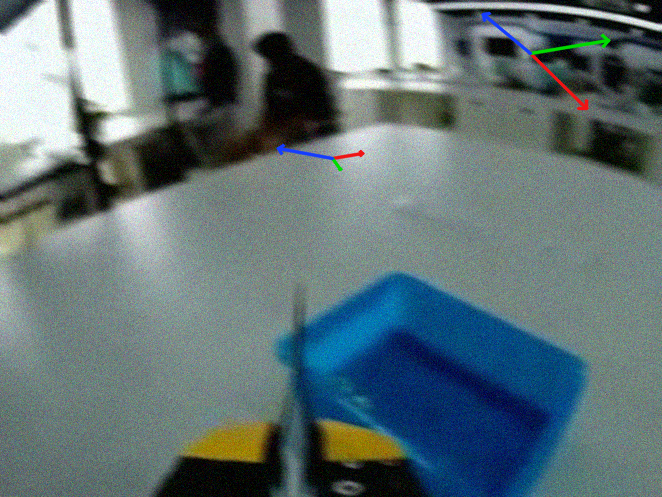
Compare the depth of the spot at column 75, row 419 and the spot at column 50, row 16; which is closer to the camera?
the spot at column 75, row 419

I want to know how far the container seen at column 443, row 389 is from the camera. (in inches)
9.7 in

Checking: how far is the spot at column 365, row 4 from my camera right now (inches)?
168.6 in

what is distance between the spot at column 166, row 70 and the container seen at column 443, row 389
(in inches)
69.8 in

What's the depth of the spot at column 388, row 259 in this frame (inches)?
16.4 in

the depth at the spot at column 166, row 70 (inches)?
57.9 in

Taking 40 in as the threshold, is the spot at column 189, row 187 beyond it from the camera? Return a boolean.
false

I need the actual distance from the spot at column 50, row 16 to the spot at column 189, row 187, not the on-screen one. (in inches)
141.3 in

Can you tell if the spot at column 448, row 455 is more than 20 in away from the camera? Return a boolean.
false

